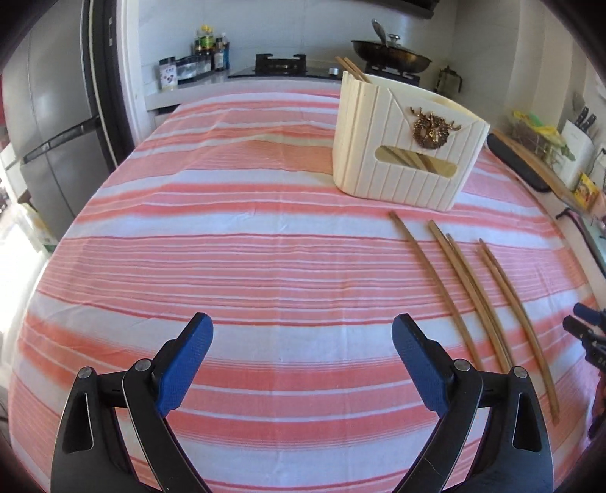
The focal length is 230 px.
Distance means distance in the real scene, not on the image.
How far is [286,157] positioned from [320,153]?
0.167 feet

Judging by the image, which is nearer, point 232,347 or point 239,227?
point 232,347

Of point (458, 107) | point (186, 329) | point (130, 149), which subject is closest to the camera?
point (186, 329)

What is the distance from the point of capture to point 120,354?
11.8 cm

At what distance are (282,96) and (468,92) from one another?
92.4cm

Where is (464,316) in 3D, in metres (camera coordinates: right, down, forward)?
(0.137, 0.055, 0.156)

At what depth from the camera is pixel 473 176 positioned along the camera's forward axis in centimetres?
33.0

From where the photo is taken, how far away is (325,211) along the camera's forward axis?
0.738 ft

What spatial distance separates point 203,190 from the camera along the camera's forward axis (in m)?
0.237

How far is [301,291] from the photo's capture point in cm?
16.7

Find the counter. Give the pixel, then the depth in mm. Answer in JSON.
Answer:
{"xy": [243, 243], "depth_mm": 193}

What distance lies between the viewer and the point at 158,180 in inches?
9.84

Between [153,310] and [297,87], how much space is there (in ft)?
1.970

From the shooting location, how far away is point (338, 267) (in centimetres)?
18.3

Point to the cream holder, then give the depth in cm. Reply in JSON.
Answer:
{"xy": [405, 152], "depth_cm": 19.9}

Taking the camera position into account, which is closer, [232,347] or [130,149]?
[232,347]

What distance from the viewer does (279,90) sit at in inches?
19.84

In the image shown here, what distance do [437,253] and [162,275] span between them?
0.812 feet

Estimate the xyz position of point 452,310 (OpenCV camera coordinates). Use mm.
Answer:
(124, 49, 158)
